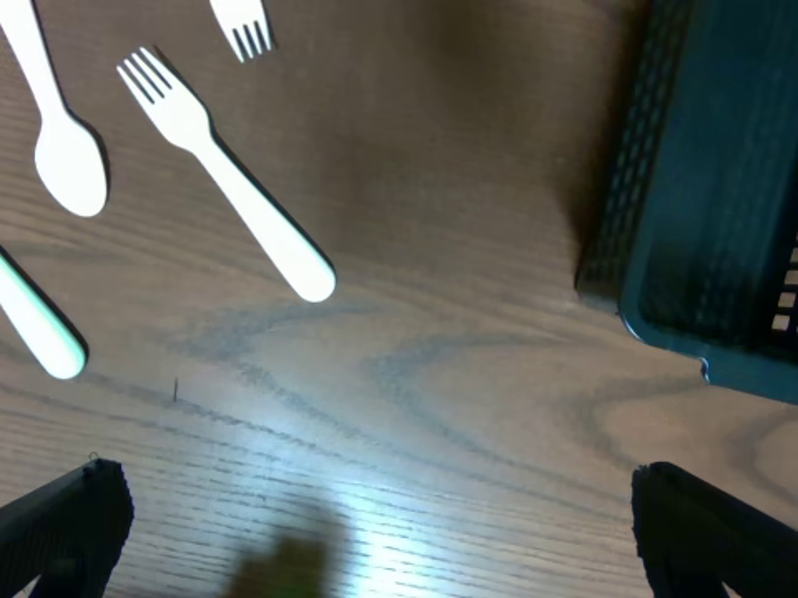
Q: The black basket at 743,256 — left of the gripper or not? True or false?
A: False.
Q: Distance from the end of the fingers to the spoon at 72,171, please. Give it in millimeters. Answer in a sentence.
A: Right now, the spoon at 72,171 is 270 millimeters from the gripper tips.
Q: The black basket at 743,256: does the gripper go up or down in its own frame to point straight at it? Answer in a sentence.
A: For pointing at the black basket at 743,256, the required vertical shift in the gripper's frame is down.
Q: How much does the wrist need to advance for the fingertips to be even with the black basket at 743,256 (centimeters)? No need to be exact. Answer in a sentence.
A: Depth-wise, along the approach, the black basket at 743,256 lies in front of the fingers by 21 centimeters.
